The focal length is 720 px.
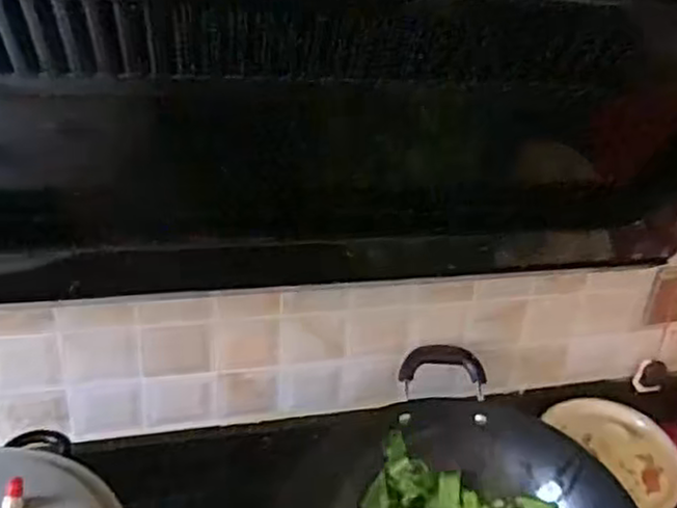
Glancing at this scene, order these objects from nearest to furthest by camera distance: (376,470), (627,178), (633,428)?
(627,178) < (376,470) < (633,428)

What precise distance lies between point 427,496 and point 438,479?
2.1 centimetres

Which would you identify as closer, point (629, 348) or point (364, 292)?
point (364, 292)

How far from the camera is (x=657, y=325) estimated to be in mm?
937

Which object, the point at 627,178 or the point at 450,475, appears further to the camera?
the point at 450,475

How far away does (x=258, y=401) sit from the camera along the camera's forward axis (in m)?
0.888

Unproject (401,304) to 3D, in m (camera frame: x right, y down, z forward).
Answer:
(0.077, 0.059, 0.864)

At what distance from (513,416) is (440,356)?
0.349ft

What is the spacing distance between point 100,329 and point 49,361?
0.058 meters

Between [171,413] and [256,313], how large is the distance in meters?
0.157

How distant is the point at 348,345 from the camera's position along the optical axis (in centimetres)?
86.7

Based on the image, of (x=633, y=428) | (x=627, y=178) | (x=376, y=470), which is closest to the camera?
(x=627, y=178)

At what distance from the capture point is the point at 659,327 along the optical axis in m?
0.939

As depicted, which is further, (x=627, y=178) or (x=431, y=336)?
(x=431, y=336)

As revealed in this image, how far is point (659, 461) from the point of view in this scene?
2.880 feet

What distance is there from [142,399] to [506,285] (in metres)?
0.439

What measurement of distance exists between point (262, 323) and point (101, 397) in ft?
0.624

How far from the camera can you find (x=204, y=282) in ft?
2.694

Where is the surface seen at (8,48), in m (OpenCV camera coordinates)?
(-0.310, -0.197, 0.708)

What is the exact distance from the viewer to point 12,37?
2.296 ft

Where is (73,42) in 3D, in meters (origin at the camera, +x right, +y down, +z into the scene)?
(-0.252, -0.205, 0.708)

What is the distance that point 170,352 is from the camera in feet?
2.758

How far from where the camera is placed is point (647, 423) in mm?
911
